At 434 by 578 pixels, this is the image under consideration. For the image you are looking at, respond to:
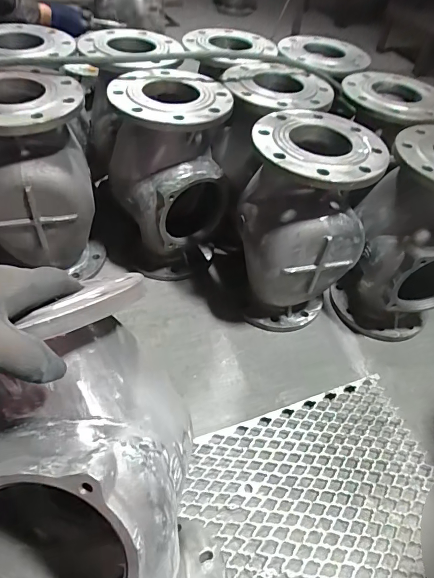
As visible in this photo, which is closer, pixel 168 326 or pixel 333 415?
pixel 333 415

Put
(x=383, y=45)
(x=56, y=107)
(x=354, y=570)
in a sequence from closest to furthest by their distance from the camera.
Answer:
(x=354, y=570) < (x=56, y=107) < (x=383, y=45)

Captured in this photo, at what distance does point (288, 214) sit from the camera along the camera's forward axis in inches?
24.94

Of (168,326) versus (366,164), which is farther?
(168,326)

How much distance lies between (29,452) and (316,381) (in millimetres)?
544

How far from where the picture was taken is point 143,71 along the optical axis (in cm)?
73.8

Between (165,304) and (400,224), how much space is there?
48.1 cm

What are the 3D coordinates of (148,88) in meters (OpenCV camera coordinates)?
(-0.119, -0.348, 0.690)

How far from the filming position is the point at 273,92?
734 millimetres

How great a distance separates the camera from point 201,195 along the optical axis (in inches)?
33.22

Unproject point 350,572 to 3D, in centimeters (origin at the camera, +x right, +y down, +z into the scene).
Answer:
(18.8, 39.9, 55.8)

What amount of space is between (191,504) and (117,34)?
886 millimetres

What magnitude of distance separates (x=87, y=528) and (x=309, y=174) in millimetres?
525

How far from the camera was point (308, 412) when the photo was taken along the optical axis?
699 millimetres

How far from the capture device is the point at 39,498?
0.429 meters

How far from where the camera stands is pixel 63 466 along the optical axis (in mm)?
315

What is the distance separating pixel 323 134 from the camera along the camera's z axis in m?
0.661

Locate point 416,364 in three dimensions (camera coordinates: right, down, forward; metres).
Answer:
(0.402, 0.152, 0.798)

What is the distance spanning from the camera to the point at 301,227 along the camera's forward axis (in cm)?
61.8

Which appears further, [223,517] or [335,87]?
[335,87]

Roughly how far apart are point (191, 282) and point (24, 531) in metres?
0.561

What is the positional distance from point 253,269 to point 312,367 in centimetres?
22.7

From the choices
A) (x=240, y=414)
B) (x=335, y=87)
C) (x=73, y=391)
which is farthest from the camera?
(x=335, y=87)
